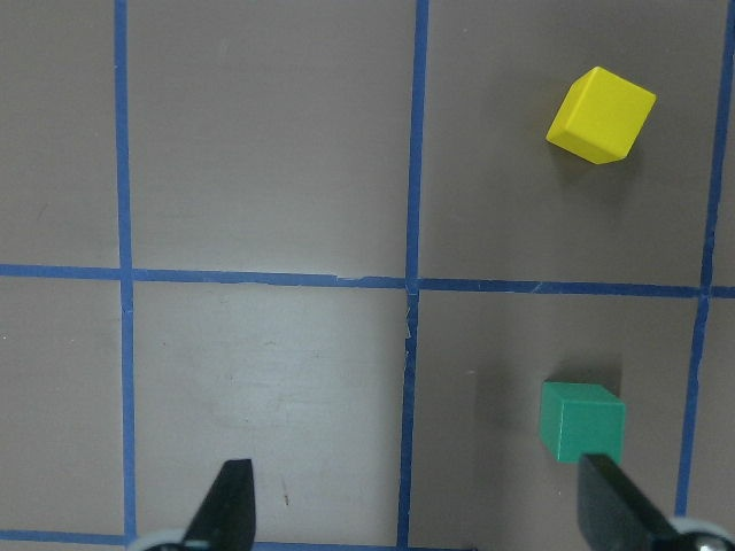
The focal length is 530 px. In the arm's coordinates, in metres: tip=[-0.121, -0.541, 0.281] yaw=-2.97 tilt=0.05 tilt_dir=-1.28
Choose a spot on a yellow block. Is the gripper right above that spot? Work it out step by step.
Yellow block: pixel (603, 111)
Going straight down, the gripper lands at: (390, 324)
Error right in the image ≈ 0.153 m
Error up in the image ≈ 0.157 m
Image right, in the arm's axes = (cos(yaw), sin(yaw)) = (cos(-2.97), sin(-2.97)) = (-0.985, -0.171)
Image up, in the arm's axes = (-sin(yaw), cos(yaw)) = (0.171, -0.985)
Move = error right × image right + error up × image up = 0.153 × (-0.985, -0.171) + 0.157 × (0.171, -0.985) = (-0.124, -0.181) m
New position = tip + move = (-0.121, -0.541) + (-0.124, -0.181) = (-0.245, -0.722) m
Distance to move = √((-0.124)² + (-0.181)²) = 0.219 m
Lined up (within 0.02 m)? 0.219 ≥ 0.02, so no
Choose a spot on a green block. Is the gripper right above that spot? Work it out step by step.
Green block: pixel (582, 418)
Going straight down, the gripper lands at: (390, 324)
Error right in the image ≈ 0.143 m
Error up in the image ≈ -0.067 m
Image right, in the arm's axes = (cos(yaw), sin(yaw)) = (cos(-2.97), sin(-2.97)) = (-0.985, -0.171)
Image up, in the arm's axes = (-sin(yaw), cos(yaw)) = (0.171, -0.985)
Move = error right × image right + error up × image up = 0.143 × (-0.985, -0.171) + (-0.067) × (0.171, -0.985) = (-0.152, 0.042) m
New position = tip + move = (-0.121, -0.541) + (-0.152, 0.042) = (-0.273, -0.499) m
Distance to move = √((-0.152)² + 0.042²) = 0.158 m
Lined up (within 0.02 m)? 0.158 ≥ 0.02, so no
